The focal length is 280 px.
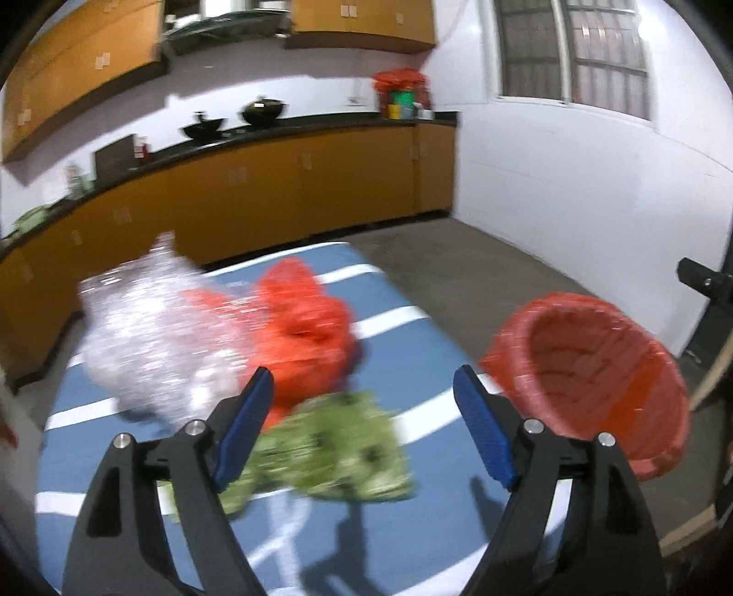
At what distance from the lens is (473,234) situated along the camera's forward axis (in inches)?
72.29

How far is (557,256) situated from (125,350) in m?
1.798

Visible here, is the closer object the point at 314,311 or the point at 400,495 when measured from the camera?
the point at 400,495

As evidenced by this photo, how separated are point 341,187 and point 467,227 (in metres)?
0.976

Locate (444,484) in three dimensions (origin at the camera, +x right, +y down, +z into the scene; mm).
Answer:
(57, 133, 165)

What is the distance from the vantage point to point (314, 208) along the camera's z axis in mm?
1659

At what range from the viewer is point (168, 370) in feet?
0.634

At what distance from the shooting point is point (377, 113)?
1.956m

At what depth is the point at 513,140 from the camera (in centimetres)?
135.4

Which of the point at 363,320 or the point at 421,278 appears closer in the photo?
the point at 363,320

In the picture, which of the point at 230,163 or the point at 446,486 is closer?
the point at 446,486

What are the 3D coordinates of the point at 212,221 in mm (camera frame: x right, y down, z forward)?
(-885, -454, 1421)

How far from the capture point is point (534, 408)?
0.201 meters

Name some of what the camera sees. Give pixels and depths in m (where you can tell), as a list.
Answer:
- olive-green bag (338, 453): 0.175 m
- striped blue table (412, 348): 0.286 m
- red bag (302, 330)
- basket (590, 367): 0.339 m
- clear bubble-wrap wad (150, 330)

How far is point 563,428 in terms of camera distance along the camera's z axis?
17.6 cm

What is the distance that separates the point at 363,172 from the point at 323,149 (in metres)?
0.310

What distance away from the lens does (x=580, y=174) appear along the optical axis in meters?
1.034

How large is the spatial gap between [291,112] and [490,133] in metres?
1.438
